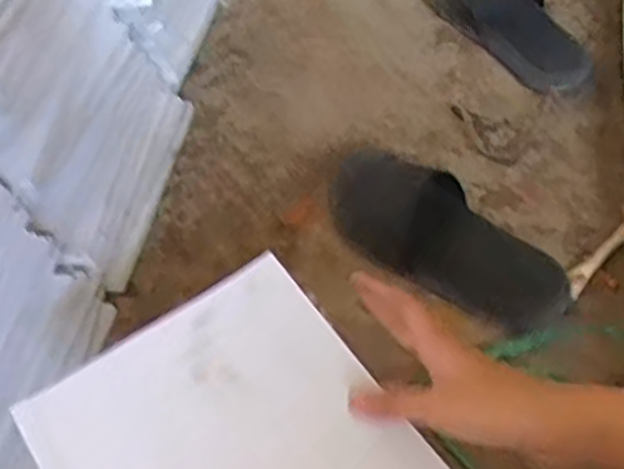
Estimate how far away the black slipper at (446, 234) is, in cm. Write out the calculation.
Opposite edges: (335, 176), (570, 305)
True size across the view ~ 26.8 cm
Size in pixels = sqrt((570 - 335)**2 + (305 - 176)**2) = 268 px
Focal length ~ 780 px
Distance = focal length * true size / size in pixels = 780 * 26.8 / 268 = 78.0 cm
